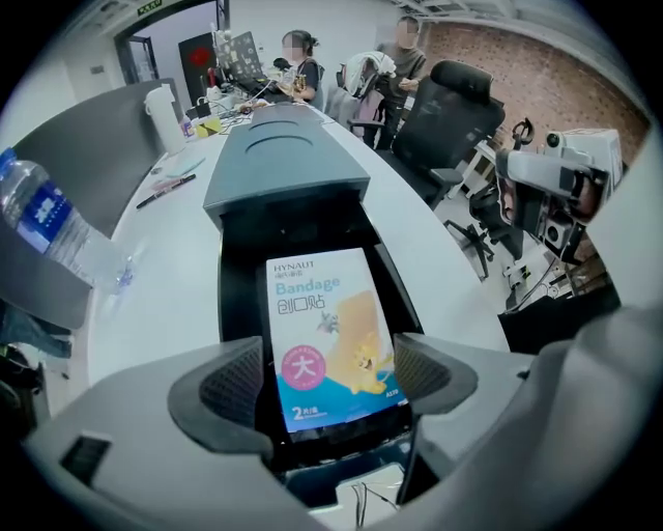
1. Which one is closer up, the desk near (404,249) or pixel (473,255)?
desk near (404,249)
2. Which one is farther, camera-wise: pixel (428,200) or pixel (460,205)?
pixel (460,205)
3. How far do you reckon the desk near (404,249) is from pixel (284,223) (millimeters)? Number only.
145
4. Estimate how far from the lens pixel (308,345) is. [millimeters] Number only.
105
5. what is distance of pixel (283,155) to the camera
[millimeters] Number only.
148
6. Tell me if pixel (284,223) is farther away than pixel (379,187).
no
7. What's the as-the-crow-flies distance from pixel (428,200) to pixel (308,345) (millimeters)? Number only.
850
